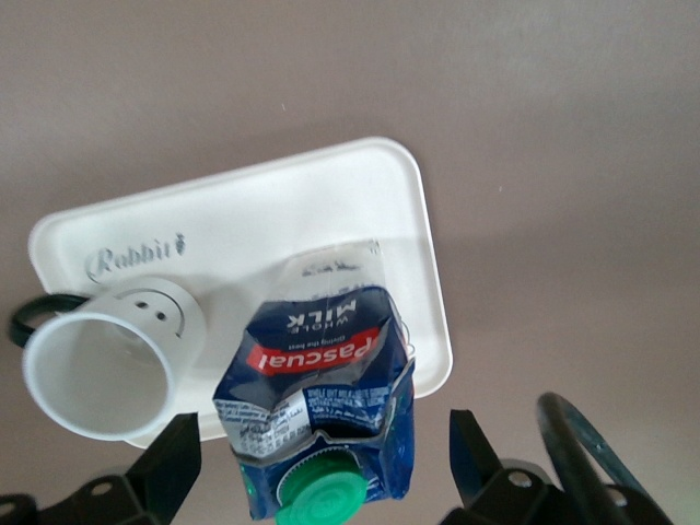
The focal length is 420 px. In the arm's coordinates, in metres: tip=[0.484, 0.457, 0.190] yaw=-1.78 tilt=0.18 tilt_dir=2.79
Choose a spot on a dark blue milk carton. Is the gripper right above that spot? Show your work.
Dark blue milk carton: pixel (314, 393)
Spot straight below the gripper: (324, 418)
Error right in the image ≈ -0.003 m
Error up in the image ≈ 0.015 m
Image right, in the arm's axes = (cos(yaw), sin(yaw)) = (cos(-1.78), sin(-1.78)) = (-0.208, -0.978)
Image up, in the arm's axes = (-sin(yaw), cos(yaw)) = (0.978, -0.208)
Move = error right * image right + error up * image up = -0.003 * (-0.208, -0.978) + 0.015 * (0.978, -0.208) = (0.015, 0.000) m
Goal = tip + move = (0.484, 0.457) + (0.015, 0.000) = (0.499, 0.457) m
Length of the move = sqrt(0.015^2 + 0.000^2) = 0.015 m
Lined up (within 0.02 m)? 0.015 < 0.02, so yes
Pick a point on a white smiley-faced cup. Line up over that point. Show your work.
White smiley-faced cup: pixel (107, 363)
Spot straight below the gripper: (324, 418)
Error right in the image ≈ -0.181 m
Error up in the image ≈ -0.061 m (as if seen from straight overhead; perspective puts the point's pixel above the landing spot)
Image right, in the arm's axes = (cos(yaw), sin(yaw)) = (cos(-1.78), sin(-1.78)) = (-0.208, -0.978)
Image up, in the arm's axes = (-sin(yaw), cos(yaw)) = (0.978, -0.208)
Move = error right * image right + error up * image up = -0.181 * (-0.208, -0.978) + (-0.061) * (0.978, -0.208) = (-0.022, 0.190) m
Goal = tip + move = (0.484, 0.457) + (-0.022, 0.190) = (0.462, 0.647) m
Length of the move = sqrt((-0.022)^2 + 0.190^2) = 0.191 m
Lined up to begin with (within 0.02 m)? 0.191 >= 0.02, so no
